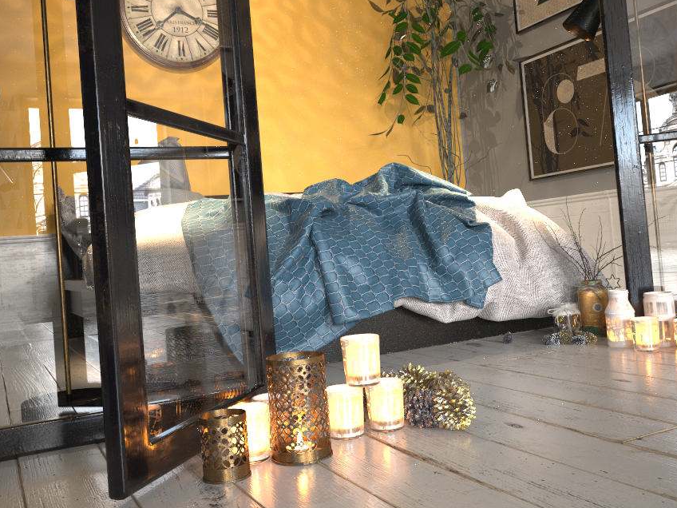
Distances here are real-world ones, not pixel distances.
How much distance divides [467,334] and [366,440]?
1290 mm

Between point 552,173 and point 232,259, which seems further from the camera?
point 552,173

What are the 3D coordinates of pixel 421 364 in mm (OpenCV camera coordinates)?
(259, 345, 2225)

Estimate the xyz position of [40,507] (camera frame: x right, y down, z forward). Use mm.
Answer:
(-487, 414, 1177)

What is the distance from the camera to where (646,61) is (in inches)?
90.1

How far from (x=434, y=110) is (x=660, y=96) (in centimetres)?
254

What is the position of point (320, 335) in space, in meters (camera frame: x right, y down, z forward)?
(-0.06, 0.26, 2.28)

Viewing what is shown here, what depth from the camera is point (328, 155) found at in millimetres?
4800

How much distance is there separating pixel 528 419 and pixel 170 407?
72 centimetres

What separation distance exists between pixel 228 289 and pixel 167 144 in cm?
36

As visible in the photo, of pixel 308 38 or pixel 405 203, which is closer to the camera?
pixel 405 203

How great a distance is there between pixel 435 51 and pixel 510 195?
6.88ft

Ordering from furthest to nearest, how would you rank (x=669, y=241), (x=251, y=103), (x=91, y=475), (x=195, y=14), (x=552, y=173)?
1. (x=552, y=173)
2. (x=669, y=241)
3. (x=251, y=103)
4. (x=195, y=14)
5. (x=91, y=475)

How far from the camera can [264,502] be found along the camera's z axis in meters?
1.11

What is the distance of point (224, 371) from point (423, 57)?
4.00 meters

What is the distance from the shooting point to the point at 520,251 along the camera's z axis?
8.80 feet

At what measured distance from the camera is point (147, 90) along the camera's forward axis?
130cm

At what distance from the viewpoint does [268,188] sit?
15.1ft

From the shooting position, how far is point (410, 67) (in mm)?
4665

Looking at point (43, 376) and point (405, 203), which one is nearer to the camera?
point (43, 376)

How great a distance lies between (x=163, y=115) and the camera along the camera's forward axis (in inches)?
52.5

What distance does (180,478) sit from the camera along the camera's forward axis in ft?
4.15

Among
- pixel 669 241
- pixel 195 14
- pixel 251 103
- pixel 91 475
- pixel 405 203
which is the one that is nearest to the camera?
pixel 91 475
